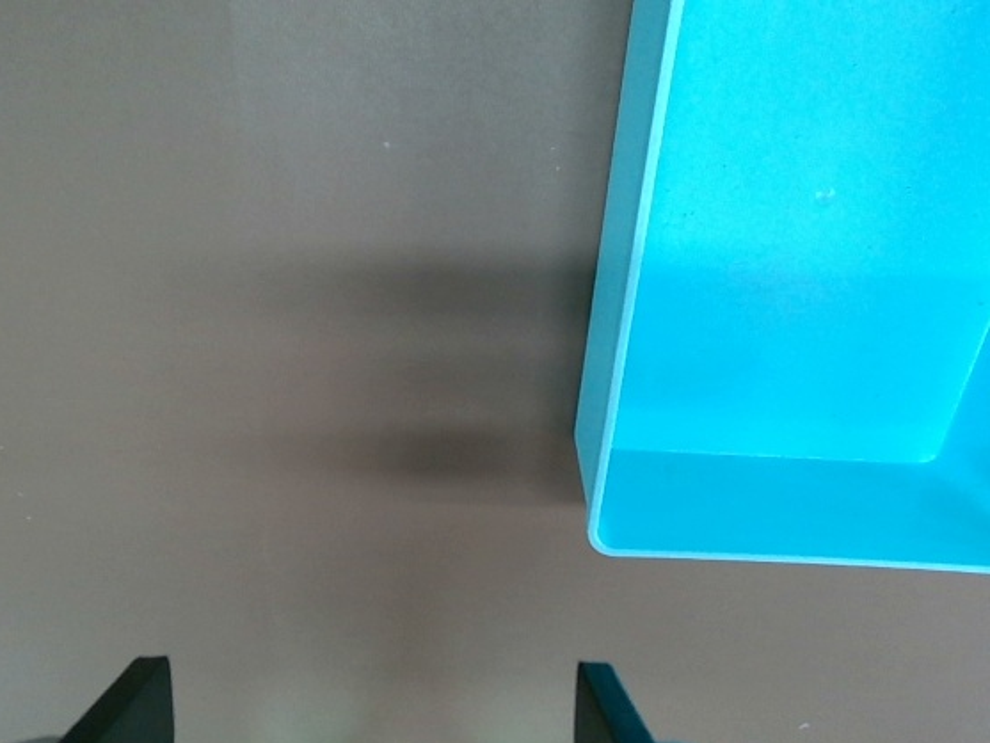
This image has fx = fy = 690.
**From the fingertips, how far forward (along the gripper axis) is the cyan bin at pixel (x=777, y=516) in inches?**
7 in

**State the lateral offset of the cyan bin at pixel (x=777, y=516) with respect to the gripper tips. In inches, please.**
8 in right

